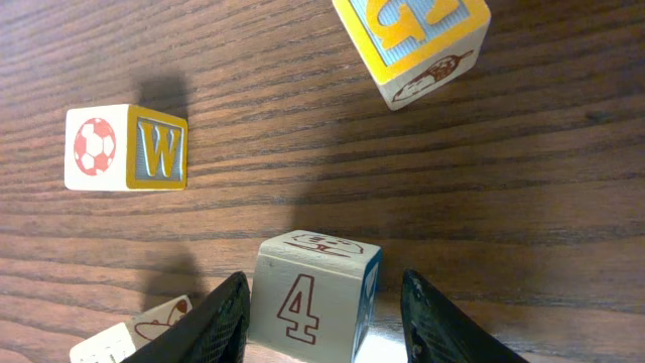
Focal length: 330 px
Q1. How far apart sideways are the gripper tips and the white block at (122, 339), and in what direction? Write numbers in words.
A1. Sixty-five millimetres to the left

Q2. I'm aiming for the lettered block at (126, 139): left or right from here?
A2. Left

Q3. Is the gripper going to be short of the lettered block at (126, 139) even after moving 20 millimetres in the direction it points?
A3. Yep

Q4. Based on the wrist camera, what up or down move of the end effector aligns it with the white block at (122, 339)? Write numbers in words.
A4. Twenty-one millimetres down

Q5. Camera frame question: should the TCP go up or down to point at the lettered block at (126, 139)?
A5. Up

